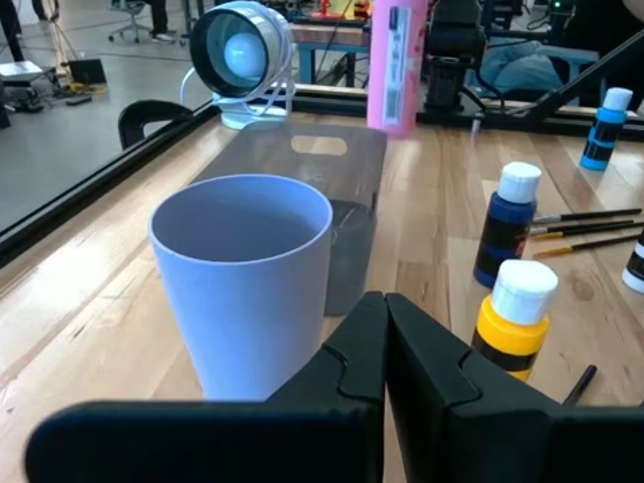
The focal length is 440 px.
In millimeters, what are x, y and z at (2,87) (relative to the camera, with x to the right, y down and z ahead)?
(-2422, -1166, 3410)

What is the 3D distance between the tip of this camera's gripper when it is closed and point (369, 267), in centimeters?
26.7

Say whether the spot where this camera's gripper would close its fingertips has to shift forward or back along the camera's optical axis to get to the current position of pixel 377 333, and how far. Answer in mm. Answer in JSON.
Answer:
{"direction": "back", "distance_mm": 29}

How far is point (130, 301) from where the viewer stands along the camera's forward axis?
33.5 centimetres

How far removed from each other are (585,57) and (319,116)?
5.324ft

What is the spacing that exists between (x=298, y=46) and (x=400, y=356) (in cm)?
187.4

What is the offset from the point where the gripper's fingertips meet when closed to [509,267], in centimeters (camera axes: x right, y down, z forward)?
(7.4, -0.7, 9.6)

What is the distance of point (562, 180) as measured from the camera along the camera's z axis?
52.8cm

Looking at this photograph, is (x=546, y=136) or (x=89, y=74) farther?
(x=89, y=74)

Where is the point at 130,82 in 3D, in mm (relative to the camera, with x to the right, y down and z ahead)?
(-1871, -1562, 4362)

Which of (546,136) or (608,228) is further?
(546,136)

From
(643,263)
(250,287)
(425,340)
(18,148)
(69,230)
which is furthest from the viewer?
(18,148)

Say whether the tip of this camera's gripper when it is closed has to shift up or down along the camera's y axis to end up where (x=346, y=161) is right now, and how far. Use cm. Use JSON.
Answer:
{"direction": "up", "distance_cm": 10.2}

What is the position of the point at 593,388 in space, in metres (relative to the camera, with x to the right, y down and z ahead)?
(0.173, 0.093, 0.263)

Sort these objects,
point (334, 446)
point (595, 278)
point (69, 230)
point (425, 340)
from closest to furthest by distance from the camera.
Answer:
1. point (334, 446)
2. point (425, 340)
3. point (595, 278)
4. point (69, 230)

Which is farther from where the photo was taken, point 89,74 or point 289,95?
point 89,74

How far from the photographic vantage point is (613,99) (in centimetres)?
51.7

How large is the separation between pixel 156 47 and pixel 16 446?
5.760 metres

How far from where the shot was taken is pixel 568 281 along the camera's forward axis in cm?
35.6

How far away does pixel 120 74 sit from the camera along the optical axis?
452.7cm

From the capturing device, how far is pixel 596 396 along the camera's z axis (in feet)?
0.848

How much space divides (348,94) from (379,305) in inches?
29.23

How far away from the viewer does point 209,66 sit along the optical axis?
0.610m

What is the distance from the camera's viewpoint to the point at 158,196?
482mm

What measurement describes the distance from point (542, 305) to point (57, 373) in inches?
11.20

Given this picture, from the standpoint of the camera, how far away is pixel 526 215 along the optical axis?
1.021 ft

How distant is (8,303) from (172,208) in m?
0.222
